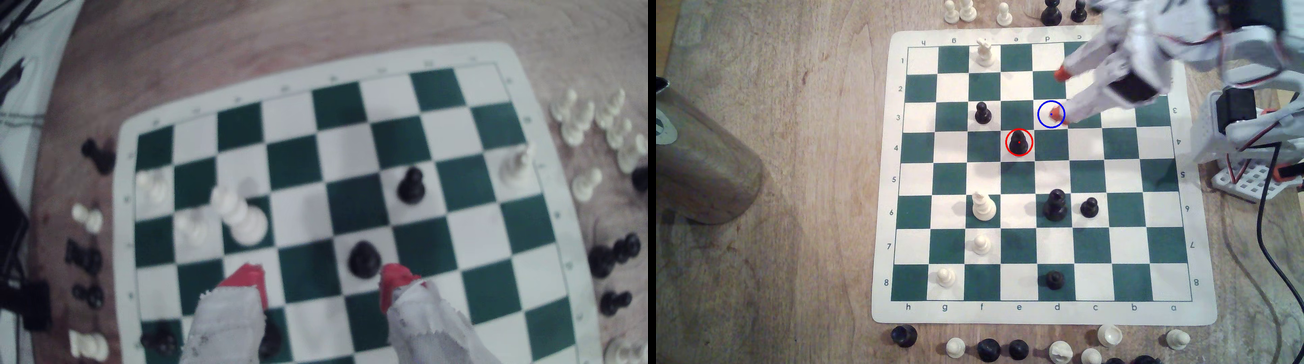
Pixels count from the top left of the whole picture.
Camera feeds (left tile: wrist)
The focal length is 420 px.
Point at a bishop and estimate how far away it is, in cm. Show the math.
Position in the image: (364, 260)
Edge pixels: (356, 277), (373, 244)
Size in the image = sqrt((373 - 356)^2 + (277 - 244)^2) = 37 px
Physical size ≈ 2.2 cm
Distance = focal length * physical size / size in the image = 420 * 2.2 / 37 = 25.0 cm
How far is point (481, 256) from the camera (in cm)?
25.0
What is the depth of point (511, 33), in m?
0.319
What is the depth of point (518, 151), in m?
0.275
